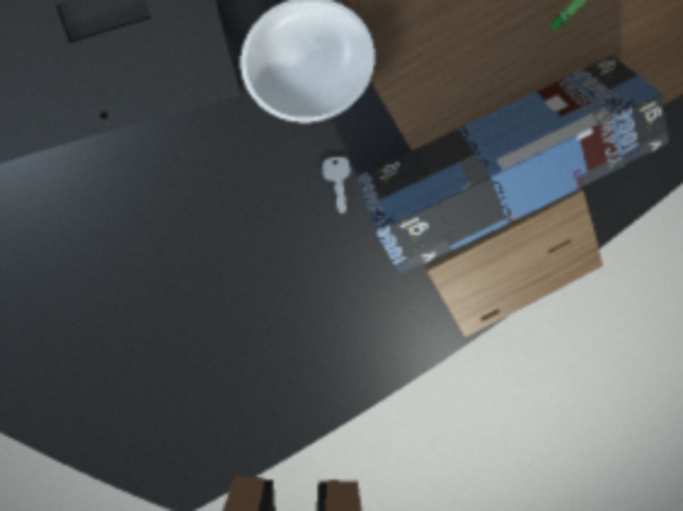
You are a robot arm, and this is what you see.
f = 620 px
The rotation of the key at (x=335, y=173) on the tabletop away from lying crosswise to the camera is 84°.
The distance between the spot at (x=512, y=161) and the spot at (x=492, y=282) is 0.14 metres.
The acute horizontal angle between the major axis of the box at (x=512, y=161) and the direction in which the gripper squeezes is 25°.
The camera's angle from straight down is 40°.
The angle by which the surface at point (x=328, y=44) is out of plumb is 88°.
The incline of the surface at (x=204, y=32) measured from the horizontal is 0°.
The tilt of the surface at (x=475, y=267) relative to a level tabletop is 0°.
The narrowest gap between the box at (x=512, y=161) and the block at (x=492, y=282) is 0.04 metres.
